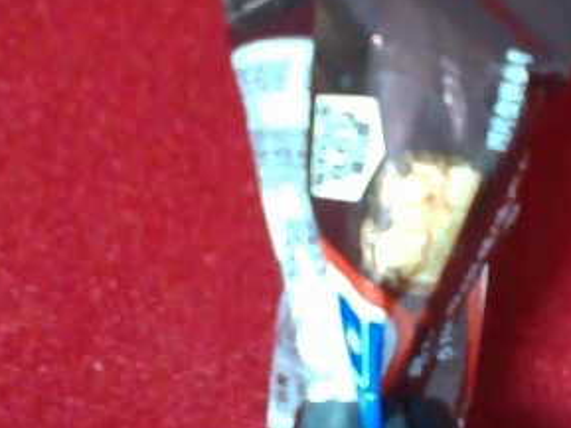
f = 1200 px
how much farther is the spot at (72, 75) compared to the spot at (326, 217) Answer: 3.0 cm
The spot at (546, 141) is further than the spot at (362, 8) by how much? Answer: 2.5 cm
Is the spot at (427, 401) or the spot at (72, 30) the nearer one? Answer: the spot at (427, 401)
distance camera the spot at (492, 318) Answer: 14.4 cm
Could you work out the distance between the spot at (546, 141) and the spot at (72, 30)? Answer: 5.8 cm
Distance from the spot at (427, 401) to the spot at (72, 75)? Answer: 6.0 cm
